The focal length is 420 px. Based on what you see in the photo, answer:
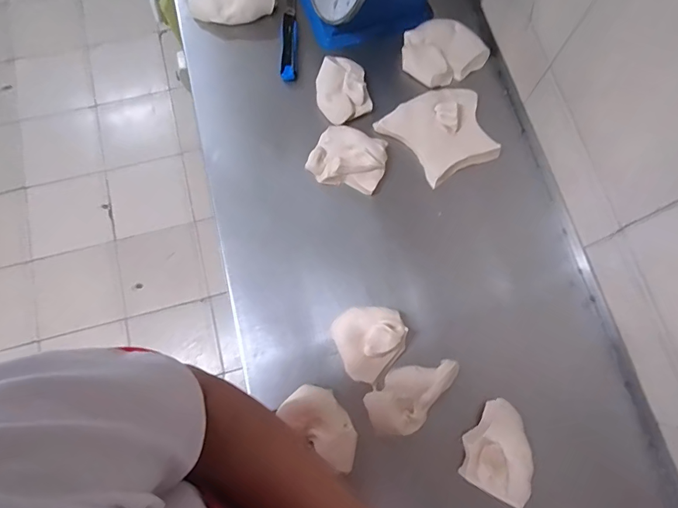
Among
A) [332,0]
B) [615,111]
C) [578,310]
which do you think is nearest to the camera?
[615,111]

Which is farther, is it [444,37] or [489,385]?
[444,37]

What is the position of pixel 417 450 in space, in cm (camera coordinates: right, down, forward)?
(13.1, 32.6, 69.1)

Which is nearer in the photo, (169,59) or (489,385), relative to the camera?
(489,385)

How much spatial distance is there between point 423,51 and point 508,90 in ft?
0.62

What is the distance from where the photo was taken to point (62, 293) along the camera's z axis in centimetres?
154.6

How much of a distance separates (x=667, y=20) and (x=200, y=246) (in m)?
1.45

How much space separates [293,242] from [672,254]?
0.57 metres

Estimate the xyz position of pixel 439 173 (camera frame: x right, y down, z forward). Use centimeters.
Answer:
(18.6, -14.9, 76.3)

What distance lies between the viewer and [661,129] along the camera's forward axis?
0.51 metres

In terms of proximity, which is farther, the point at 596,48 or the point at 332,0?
the point at 332,0

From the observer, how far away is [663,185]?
521mm

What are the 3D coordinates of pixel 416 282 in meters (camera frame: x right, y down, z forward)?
(0.141, 0.051, 0.749)

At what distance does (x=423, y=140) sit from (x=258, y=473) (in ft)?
2.05

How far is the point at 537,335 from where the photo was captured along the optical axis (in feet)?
2.37

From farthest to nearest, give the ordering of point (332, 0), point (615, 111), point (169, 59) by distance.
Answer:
1. point (169, 59)
2. point (332, 0)
3. point (615, 111)

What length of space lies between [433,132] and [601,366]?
1.647 feet

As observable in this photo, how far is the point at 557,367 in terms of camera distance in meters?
0.71

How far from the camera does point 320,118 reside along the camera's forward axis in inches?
32.06

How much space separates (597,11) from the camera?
0.56 meters

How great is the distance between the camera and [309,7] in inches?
33.71

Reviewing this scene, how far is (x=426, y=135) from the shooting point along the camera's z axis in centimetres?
78.3

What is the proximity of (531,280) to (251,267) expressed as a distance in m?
0.50
